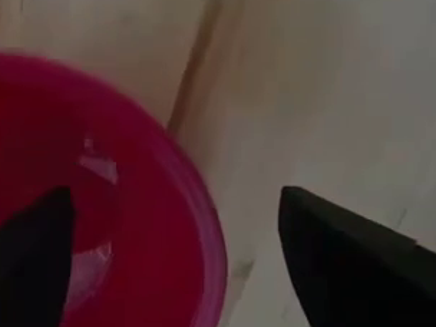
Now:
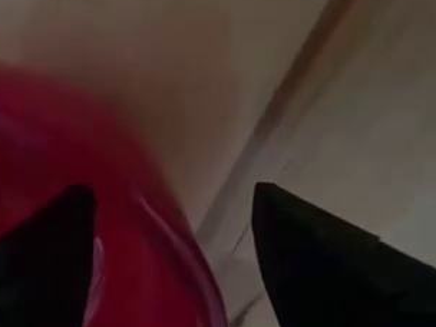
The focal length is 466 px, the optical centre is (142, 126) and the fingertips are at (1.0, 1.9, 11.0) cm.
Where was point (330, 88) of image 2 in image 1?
[207, 107]
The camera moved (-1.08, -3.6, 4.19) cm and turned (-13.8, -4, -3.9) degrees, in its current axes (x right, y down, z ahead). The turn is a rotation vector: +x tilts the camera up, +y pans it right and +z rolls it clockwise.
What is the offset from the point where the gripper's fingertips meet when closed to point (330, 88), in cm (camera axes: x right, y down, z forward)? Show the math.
In image 1: (207, 107)
Lens distortion: small
Corrected for the turn = (207, 107) rotated by (13.8, 4, 3.9) degrees = (249, -4)
Disparity in y = -4 - 88 = -92 px
Pixels from centre = -4 - 126 = -130 px
Depth = (focal length * move down - pixels from centre * move ahead) / disparity = (466 * (-3.6) - (-130) * 4.19) / (-92) = (-1677.6 - (-544.7)) / (-92) = -1132.9 / (-92) = 12.3 cm
Right of the camera = (x - centre x) * depth / focal length = (330 - 142) * 12.3 / 466 = 5.0 cm
Down from the camera = (y - centre y) * depth / focal length = (88 - 126) * 12.3 / 466 = -1.0 cm
From the fingertips = (right, down, depth) - fingertips = (5.0, -1.0, 12.3) - (1.0, 1.9, 11.0) = (4.0, -2.9, 1.3) cm
If I closed now, would that point be between the fingertips? no
